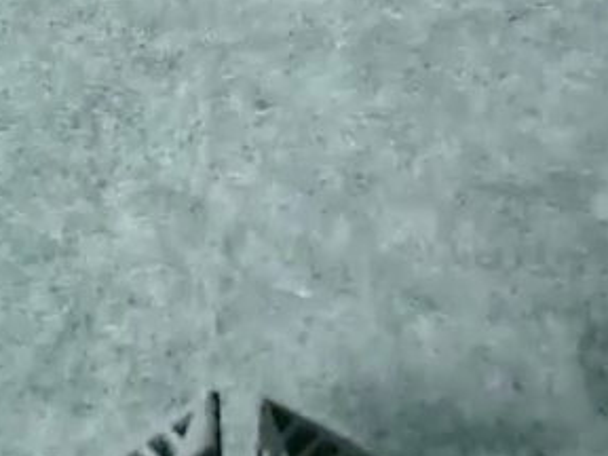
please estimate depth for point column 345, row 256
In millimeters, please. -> 179mm
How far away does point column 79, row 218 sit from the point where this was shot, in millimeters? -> 186mm
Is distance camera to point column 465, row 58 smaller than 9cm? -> No
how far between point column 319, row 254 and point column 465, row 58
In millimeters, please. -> 52mm
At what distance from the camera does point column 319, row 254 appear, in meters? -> 0.179m
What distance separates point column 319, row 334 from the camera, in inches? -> 6.8in
